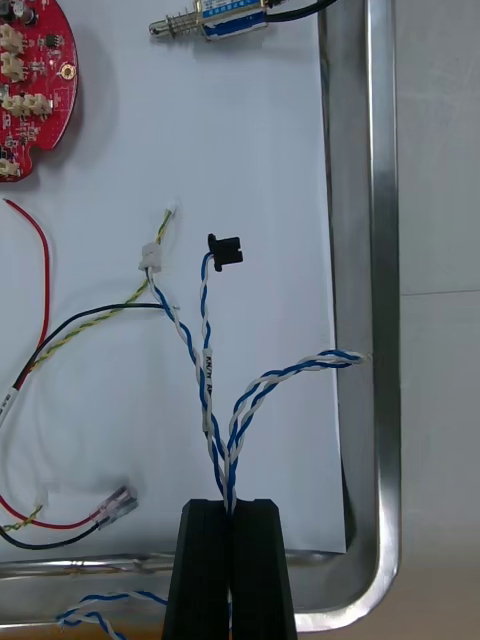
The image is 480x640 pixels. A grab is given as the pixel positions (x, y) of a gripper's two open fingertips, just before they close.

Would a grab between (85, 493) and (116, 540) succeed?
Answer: Yes

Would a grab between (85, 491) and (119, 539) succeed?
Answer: Yes

